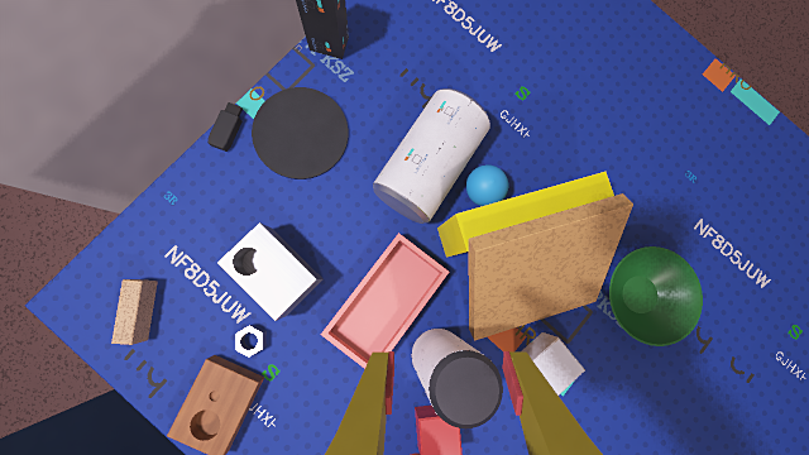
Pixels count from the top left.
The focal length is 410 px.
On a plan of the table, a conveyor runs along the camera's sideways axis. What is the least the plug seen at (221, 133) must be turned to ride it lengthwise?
About 70 degrees
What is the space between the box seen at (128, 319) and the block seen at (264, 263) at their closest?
About 7.5 centimetres
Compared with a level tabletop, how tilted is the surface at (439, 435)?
About 0 degrees
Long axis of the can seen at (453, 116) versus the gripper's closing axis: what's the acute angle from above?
About 57 degrees
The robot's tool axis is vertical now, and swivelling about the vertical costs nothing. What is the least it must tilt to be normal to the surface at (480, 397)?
About 0 degrees
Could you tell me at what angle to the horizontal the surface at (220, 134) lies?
About 1 degree
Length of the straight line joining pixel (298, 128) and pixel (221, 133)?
About 7.6 centimetres
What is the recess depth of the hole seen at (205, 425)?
About 1.4 centimetres
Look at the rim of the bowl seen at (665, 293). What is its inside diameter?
About 9.6 centimetres
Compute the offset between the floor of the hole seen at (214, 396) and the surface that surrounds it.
About 0.3 centimetres
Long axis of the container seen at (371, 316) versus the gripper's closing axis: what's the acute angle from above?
About 52 degrees
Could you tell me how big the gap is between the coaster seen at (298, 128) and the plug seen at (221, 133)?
About 1.2 centimetres
